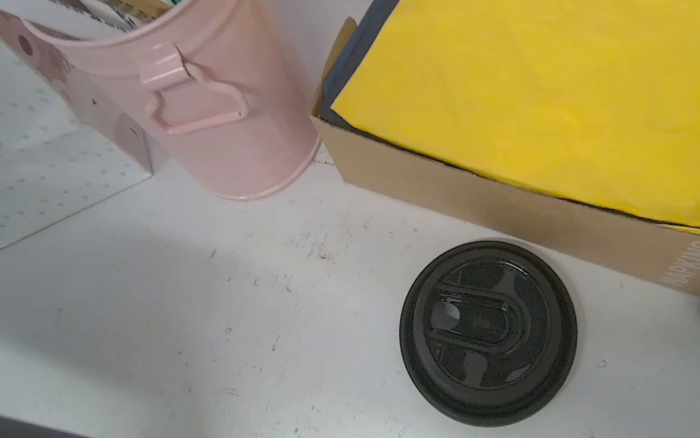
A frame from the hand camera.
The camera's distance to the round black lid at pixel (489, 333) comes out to 219 millimetres.
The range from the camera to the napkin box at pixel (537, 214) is 220 millimetres.
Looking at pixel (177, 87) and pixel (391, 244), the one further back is pixel (391, 244).
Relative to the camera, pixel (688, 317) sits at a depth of 209 millimetres.
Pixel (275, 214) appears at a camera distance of 295 millimetres.
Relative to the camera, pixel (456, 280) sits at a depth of 234 millimetres.
